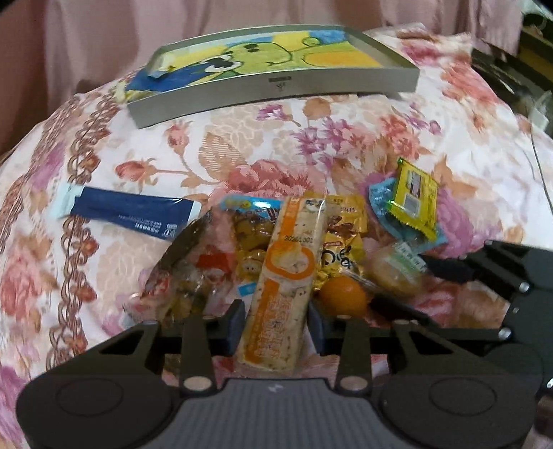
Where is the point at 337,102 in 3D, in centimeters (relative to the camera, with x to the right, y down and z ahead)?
(7.0, -14.2, 27.8)

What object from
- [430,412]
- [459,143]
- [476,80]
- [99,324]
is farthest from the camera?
[476,80]

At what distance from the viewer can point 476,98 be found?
326 millimetres

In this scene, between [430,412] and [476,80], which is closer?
[430,412]

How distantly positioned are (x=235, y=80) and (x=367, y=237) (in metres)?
0.200

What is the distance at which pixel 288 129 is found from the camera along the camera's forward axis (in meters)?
0.265

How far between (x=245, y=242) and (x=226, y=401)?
16.2 cm

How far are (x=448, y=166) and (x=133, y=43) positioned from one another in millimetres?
654

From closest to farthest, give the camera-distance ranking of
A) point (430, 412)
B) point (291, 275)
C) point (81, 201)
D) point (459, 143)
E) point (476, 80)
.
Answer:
1. point (430, 412)
2. point (291, 275)
3. point (81, 201)
4. point (459, 143)
5. point (476, 80)

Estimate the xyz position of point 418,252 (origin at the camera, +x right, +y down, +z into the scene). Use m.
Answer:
(0.129, 0.023, 0.216)

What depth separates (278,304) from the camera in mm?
134

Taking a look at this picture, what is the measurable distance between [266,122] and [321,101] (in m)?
0.070

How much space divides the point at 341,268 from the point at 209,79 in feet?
0.960

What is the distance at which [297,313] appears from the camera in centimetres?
13.1

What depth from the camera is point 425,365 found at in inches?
2.29

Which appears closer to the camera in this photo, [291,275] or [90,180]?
[291,275]

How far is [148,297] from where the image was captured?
18.2cm

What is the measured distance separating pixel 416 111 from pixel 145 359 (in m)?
0.381

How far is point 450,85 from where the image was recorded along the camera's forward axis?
13.53 inches

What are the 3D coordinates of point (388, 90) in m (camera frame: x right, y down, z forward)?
(0.138, -0.168, 0.279)

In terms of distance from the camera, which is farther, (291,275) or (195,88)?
(195,88)

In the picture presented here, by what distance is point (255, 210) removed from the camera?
22.7cm

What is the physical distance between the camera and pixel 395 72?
255mm
